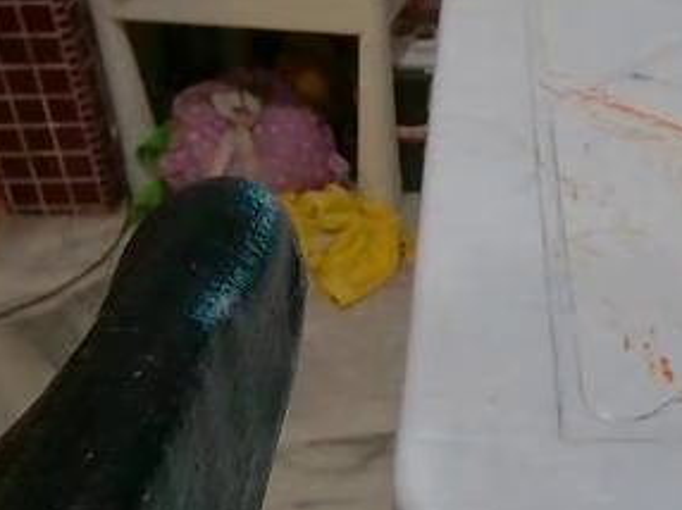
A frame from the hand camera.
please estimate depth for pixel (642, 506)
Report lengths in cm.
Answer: 16.7
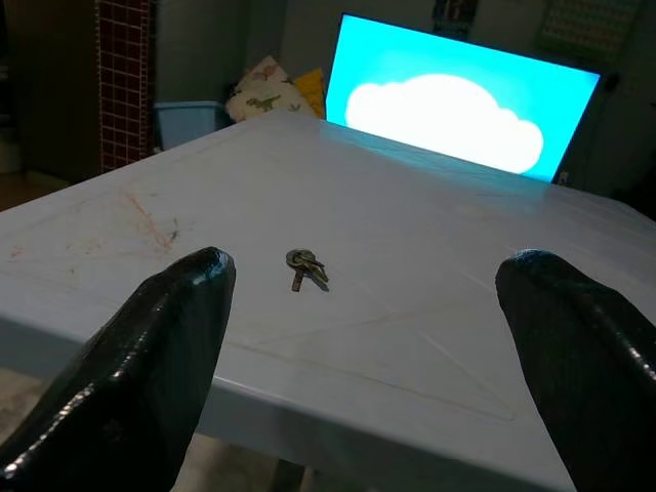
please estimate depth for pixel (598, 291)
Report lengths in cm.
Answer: 7.4
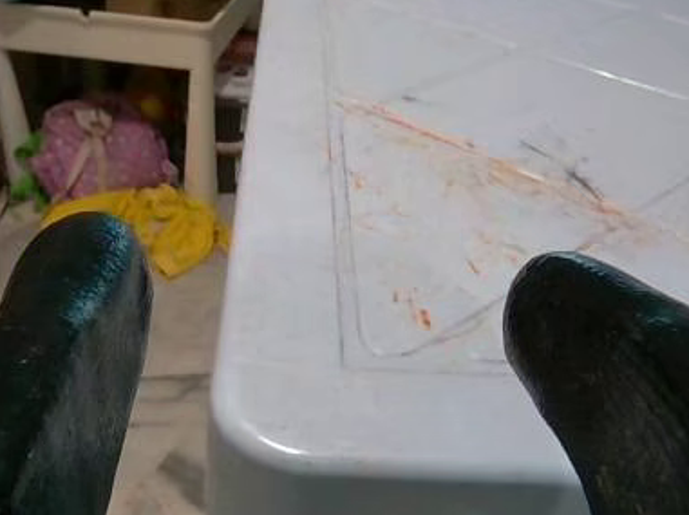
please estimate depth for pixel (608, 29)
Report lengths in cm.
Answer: 41.5
